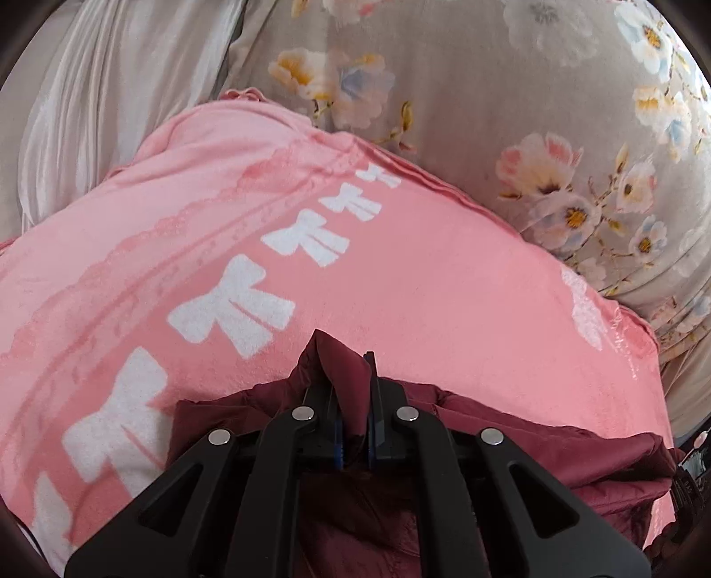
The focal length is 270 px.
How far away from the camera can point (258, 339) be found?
21.2cm

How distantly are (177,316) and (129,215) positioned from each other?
0.19 meters

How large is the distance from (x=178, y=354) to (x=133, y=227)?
0.640ft

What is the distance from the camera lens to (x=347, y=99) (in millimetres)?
506

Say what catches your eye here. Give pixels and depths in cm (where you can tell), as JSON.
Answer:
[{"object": "pink blanket", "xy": [400, 276], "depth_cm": 35.1}, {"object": "maroon quilted jacket", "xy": [563, 455]}]

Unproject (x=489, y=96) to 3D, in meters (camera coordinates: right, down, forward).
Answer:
(0.259, -0.372, 0.385)

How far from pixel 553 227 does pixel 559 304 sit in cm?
21.7

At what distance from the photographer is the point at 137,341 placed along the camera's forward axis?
16.5 cm

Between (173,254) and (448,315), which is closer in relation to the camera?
(173,254)

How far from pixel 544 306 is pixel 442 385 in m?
0.33

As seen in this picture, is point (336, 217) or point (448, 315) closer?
point (448, 315)

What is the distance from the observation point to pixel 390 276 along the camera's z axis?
34.4 centimetres

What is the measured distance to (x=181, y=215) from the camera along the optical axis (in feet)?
0.96

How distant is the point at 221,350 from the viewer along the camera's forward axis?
193 mm

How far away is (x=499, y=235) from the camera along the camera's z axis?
1.759ft

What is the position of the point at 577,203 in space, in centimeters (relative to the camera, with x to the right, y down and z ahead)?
(52.0, -19.9, 46.1)

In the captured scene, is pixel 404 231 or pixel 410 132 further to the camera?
pixel 410 132

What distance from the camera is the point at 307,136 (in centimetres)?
50.5
